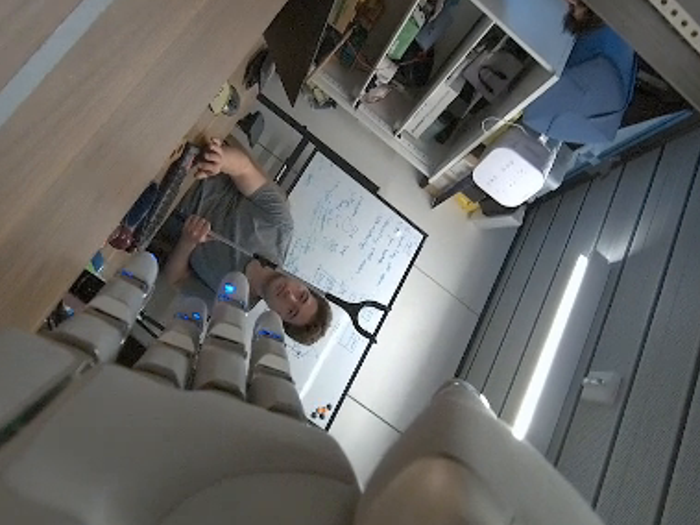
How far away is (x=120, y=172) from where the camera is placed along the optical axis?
41.3 cm

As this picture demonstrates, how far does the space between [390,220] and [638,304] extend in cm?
112.5

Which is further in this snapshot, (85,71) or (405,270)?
(405,270)

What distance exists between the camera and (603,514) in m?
1.444

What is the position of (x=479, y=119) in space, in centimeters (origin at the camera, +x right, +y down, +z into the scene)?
(66.2, -68.8, 232.5)

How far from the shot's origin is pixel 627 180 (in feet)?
7.760

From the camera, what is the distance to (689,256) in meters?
1.784

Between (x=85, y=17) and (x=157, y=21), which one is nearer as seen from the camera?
(x=85, y=17)

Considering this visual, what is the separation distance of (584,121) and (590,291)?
2.274 ft

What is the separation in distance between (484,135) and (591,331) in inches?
38.85

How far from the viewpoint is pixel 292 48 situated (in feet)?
2.983

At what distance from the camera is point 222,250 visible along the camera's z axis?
1.533 meters

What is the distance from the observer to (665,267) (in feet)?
6.051

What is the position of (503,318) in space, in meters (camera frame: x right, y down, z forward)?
(0.883, 0.317, 2.518)

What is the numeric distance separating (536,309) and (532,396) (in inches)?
25.57

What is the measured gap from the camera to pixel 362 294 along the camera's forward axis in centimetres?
222.9

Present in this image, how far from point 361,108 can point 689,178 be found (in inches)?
62.94

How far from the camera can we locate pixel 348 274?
2217mm

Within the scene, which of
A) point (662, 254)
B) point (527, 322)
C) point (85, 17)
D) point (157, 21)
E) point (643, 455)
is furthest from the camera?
point (527, 322)

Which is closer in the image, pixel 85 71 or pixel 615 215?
pixel 85 71

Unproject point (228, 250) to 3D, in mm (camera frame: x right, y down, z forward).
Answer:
(-475, -40, 1534)

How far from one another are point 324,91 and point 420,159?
2.270 feet

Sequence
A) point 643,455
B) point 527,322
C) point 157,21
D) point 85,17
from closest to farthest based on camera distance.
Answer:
point 85,17
point 157,21
point 643,455
point 527,322
